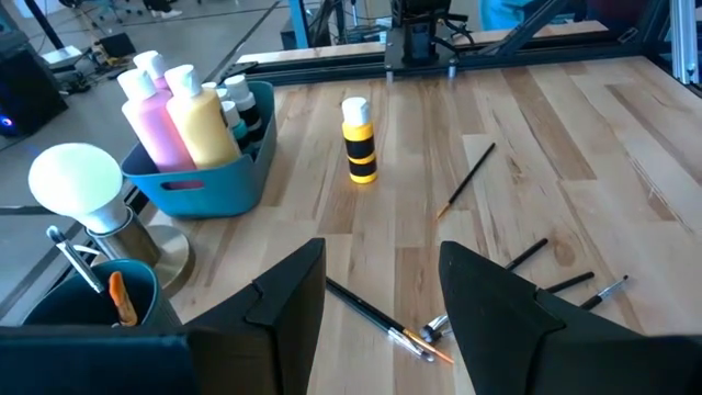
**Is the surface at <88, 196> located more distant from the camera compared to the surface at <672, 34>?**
no

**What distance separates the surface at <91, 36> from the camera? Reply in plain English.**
Looking through the camera, the surface at <91, 36> is about 370.7 cm away.

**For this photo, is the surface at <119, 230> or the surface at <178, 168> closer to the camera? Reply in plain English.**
The surface at <119, 230> and the surface at <178, 168> differ in depth, and the closer of them is the surface at <119, 230>.

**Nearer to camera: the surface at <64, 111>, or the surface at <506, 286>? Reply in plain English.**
Between the surface at <64, 111> and the surface at <506, 286>, the lens is nearest to the surface at <506, 286>.

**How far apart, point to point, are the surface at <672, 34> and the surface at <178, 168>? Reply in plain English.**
Measured point to point, the surface at <672, 34> and the surface at <178, 168> are 69.8 cm apart.

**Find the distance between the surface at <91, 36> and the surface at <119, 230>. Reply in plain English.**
Going straight from the surface at <91, 36> to the surface at <119, 230> covers 460.9 cm.

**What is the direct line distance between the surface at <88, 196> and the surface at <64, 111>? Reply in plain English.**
The distance of the surface at <88, 196> from the surface at <64, 111> is about 364.2 cm.

